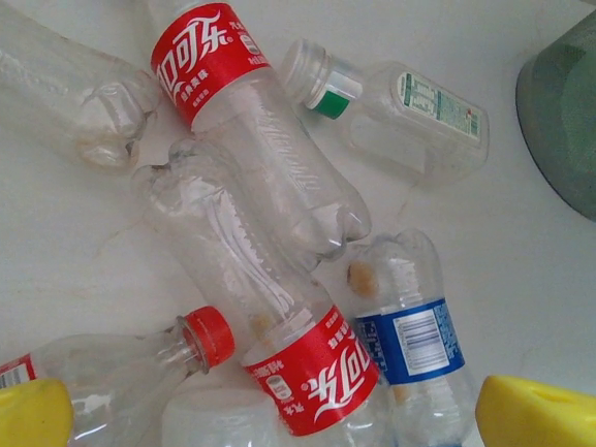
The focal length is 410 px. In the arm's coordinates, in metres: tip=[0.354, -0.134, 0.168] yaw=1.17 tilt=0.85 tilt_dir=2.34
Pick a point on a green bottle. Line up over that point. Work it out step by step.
Green bottle: at (556, 92)
Spot straight below the gripper: (174, 389)
Gap right in the image ≈ 0.347 m
Gap up in the image ≈ 0.266 m
Image right, in the arm's axes = (cos(yaw), sin(yaw)) = (cos(1.17), sin(1.17)) = (0.390, 0.921)
Image up, in the arm's axes = (-sin(yaw), cos(yaw)) = (-0.921, 0.390)
Move = gap right * image right + gap up * image up = 0.347 * (0.390, 0.921) + 0.266 * (-0.921, 0.390) = (-0.110, 0.423) m
Goal = tip + move = (0.354, -0.134) + (-0.110, 0.423) = (0.244, 0.289) m
Distance to move = sqrt((-0.110)^2 + 0.423^2) = 0.437 m
Lined up already (within 0.02 m)? 0.437 >= 0.02, so no
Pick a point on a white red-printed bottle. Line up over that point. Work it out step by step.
White red-printed bottle: at (119, 377)
Spot straight below the gripper: (174, 389)
Gap right in the image ≈ -0.026 m
Gap up in the image ≈ 0.005 m
Image right, in the arm's axes = (cos(yaw), sin(yaw)) = (cos(1.17), sin(1.17)) = (0.390, 0.921)
Image up, in the arm's axes = (-sin(yaw), cos(yaw)) = (-0.921, 0.390)
Move = gap right * image right + gap up * image up = -0.026 * (0.390, 0.921) + 0.005 * (-0.921, 0.390) = (-0.015, -0.022) m
Goal = tip + move = (0.354, -0.134) + (-0.015, -0.022) = (0.339, -0.156) m
Distance to move = sqrt((-0.015)^2 + (-0.022)^2) = 0.027 m
Lined up already (within 0.02 m)? 0.027 >= 0.02, so no
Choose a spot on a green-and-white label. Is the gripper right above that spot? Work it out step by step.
Green-and-white label: at (420, 95)
Spot straight below the gripper: (174, 389)
Gap right in the image ≈ 0.150 m
Gap up in the image ≈ 0.191 m
Image right, in the arm's axes = (cos(yaw), sin(yaw)) = (cos(1.17), sin(1.17)) = (0.390, 0.921)
Image up, in the arm's axes = (-sin(yaw), cos(yaw)) = (-0.921, 0.390)
Move = gap right * image right + gap up * image up = 0.150 * (0.390, 0.921) + 0.191 * (-0.921, 0.390) = (-0.117, 0.213) m
Goal = tip + move = (0.354, -0.134) + (-0.117, 0.213) = (0.237, 0.079) m
Distance to move = sqrt((-0.117)^2 + 0.213^2) = 0.243 m
Lined up (within 0.02 m)? 0.243 >= 0.02, so no
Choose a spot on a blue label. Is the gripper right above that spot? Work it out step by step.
Blue label: at (411, 343)
Spot straight below the gripper: (174, 389)
Gap right in the image ≈ 0.129 m
Gap up in the image ≈ 0.023 m
Image right, in the arm's axes = (cos(yaw), sin(yaw)) = (cos(1.17), sin(1.17)) = (0.390, 0.921)
Image up, in the arm's axes = (-sin(yaw), cos(yaw)) = (-0.921, 0.390)
Move = gap right * image right + gap up * image up = 0.129 * (0.390, 0.921) + 0.023 * (-0.921, 0.390) = (0.029, 0.128) m
Goal = tip + move = (0.354, -0.134) + (0.029, 0.128) = (0.383, -0.006) m
Distance to move = sqrt(0.029^2 + 0.128^2) = 0.131 m
Lined up (within 0.02 m)? 0.131 >= 0.02, so no
